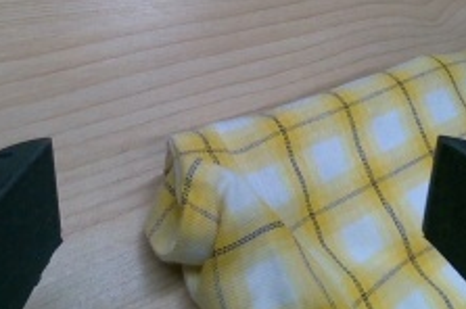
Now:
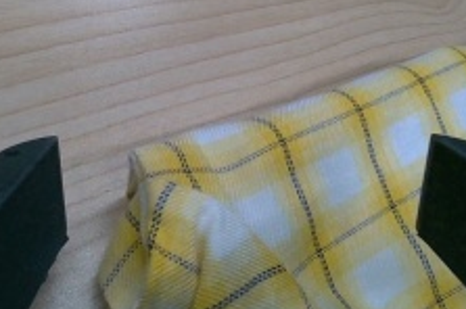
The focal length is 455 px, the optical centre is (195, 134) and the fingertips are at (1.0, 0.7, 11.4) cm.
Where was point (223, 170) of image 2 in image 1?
[237, 152]
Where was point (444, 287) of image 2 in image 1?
[416, 247]
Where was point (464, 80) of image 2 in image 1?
[439, 83]
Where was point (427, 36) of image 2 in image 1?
[420, 46]
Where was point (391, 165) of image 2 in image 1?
[373, 151]
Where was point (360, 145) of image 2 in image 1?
[347, 134]
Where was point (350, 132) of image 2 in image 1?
[338, 124]
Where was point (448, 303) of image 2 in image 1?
[419, 261]
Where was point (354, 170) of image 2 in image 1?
[341, 153]
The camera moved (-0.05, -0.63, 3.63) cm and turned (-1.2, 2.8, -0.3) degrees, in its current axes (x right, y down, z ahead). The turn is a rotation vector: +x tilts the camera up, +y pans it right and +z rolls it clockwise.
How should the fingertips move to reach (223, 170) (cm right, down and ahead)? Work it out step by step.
In image 1: (237, 152)
Lens distortion: small
Corrected for the turn = (237, 152) rotated by (1.2, -2.8, 0.3) degrees = (215, 143)
Parallax in y = 143 − 170 = -27 px
Pixels from centre = 143 − 134 = 9 px
Depth = (focal length × move down − pixels from centre × move ahead) / parallax = (455 × (-0.63) − 9 × 3.63) / (-27) = (-286.65 − 32.67) / (-27) = -319.32 / (-27) = 11.8 cm
Right of the camera = (x − centre x) × depth / focal length = (223 − 195) × 11.8 / 455 = 0.7 cm
Down from the camera = (y − centre y) × depth / focal length = (170 − 134) × 11.8 / 455 = 0.9 cm
Offset = (right, down, depth) − fingertips = (0.7, 0.9, 11.8) − (1.0, 0.7, 11.4) = (-0.3, 0.2, 0.4) cm
Between the fingers? yes
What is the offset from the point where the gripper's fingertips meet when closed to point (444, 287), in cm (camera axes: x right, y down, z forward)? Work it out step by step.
In image 1: (416, 247)
Lens distortion: small
Corrected for the turn = (416, 247) rotated by (1.2, -2.8, 0.3) degrees = (388, 236)
Parallax in x = 388 − 444 = -56 px
Pixels from centre = 388 − 195 = 193 px
Depth = (focal length × move right − pixels from centre × move ahead) / parallax = (455 × (-0.05) − 193 × 3.63) / (-56) = (-22.75 − 700.59) / (-56) = -723.34 / (-56) = 12.9 cm
Right of the camera = (x − centre x) × depth / focal length = (444 − 195) × 12.9 / 455 = 7.1 cm
Down from the camera = (y − centre y) × depth / focal length = (287 − 134) × 12.9 / 455 = 4.3 cm
Offset = (right, down, depth) − fingertips = (7.1, 4.3, 12.9) − (1.0, 0.7, 11.4) = (6.1, 3.6, 1.5) cm
Between the fingers? no
